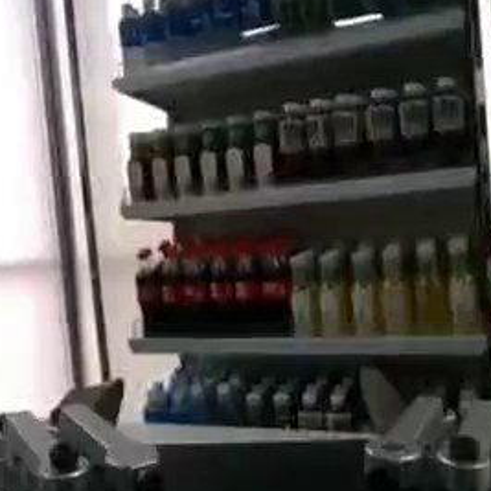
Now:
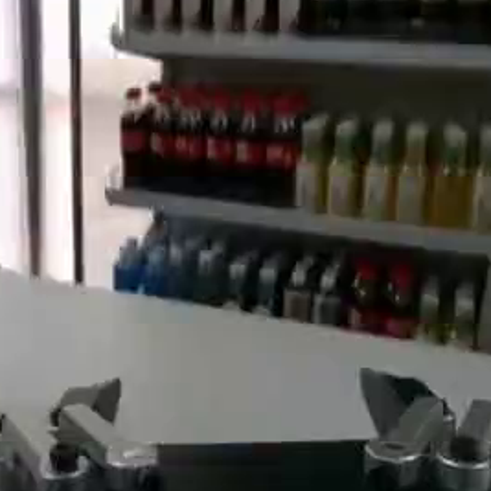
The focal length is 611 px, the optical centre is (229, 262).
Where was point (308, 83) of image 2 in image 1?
[299, 222]
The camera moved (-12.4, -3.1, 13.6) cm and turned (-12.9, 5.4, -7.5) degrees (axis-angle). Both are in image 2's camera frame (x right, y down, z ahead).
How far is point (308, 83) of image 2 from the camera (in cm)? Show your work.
Match in image 1: (299, 222)
Lens distortion: small
Corrected for the turn = (299, 222) rotated by (12.9, -5.4, 7.5) degrees = (257, 87)
Parallax in x = 257 - 308 = -51 px
Pixels from centre = 257 - 229 = 28 px
Depth = (focal length * move right - pixels from centre * move ahead) / parallax = (611 * (-12.4) - 28 * 13.6) / (-51) = (-7576.4 - 380.8) / (-51) = -7957.2 / (-51) = 156.0 cm
